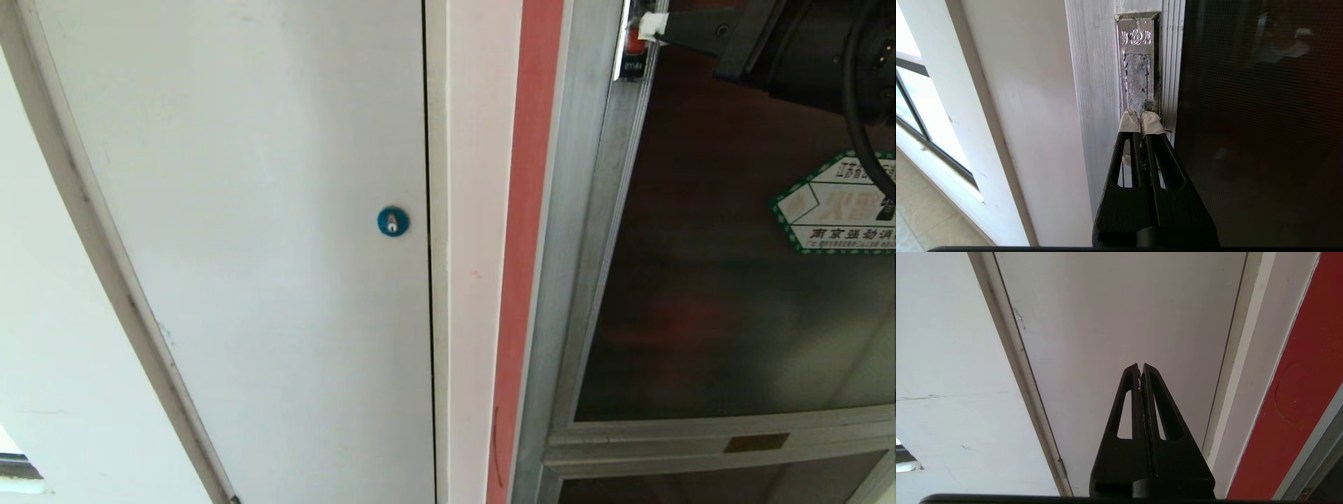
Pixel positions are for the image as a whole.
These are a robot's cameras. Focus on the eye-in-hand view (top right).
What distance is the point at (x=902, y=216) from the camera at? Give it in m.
1.782 m
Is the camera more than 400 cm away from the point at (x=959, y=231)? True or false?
False
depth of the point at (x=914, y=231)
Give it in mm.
1661 mm
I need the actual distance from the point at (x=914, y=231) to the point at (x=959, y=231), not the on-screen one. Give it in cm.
36.8 cm
